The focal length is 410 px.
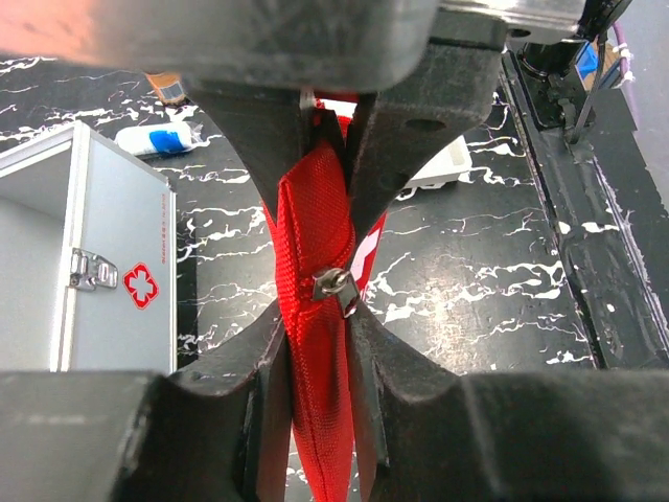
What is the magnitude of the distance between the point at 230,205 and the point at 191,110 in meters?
0.153

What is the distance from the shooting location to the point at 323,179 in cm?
10.0

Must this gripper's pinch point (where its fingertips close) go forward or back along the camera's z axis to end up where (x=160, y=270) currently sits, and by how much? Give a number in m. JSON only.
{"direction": "forward", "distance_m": 0.227}

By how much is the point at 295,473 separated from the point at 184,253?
25.4cm

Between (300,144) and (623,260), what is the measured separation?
464 mm

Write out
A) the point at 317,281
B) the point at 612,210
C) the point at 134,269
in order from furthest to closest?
the point at 612,210 → the point at 134,269 → the point at 317,281

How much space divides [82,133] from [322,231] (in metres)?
0.313

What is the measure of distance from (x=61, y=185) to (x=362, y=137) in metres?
0.404

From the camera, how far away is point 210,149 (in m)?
0.503

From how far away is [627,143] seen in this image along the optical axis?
1.563 ft

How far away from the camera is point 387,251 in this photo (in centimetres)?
44.5

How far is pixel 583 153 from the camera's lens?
475 mm

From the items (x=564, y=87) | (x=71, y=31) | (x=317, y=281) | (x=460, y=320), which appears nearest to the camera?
(x=71, y=31)

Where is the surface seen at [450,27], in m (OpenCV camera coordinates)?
(0.021, -0.039, 0.070)

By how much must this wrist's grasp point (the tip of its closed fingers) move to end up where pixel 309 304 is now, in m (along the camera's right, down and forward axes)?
(-0.002, -0.006, -0.046)

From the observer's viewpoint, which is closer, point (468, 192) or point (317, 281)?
point (317, 281)

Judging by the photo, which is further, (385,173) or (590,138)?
(590,138)

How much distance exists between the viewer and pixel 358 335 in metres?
0.108

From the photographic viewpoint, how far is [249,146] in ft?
0.323

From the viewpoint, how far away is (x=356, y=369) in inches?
4.39

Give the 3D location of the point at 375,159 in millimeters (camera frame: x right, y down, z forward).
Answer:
(12, -23, 101)

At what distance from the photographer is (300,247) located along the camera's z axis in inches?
3.73

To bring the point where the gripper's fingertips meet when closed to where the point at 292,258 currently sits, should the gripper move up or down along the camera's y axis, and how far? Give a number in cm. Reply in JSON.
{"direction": "up", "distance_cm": 1.8}

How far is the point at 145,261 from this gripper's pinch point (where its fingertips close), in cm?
26.4

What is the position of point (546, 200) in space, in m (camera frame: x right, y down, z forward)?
(0.247, -0.060, 0.458)

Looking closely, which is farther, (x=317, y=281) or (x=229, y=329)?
(x=229, y=329)
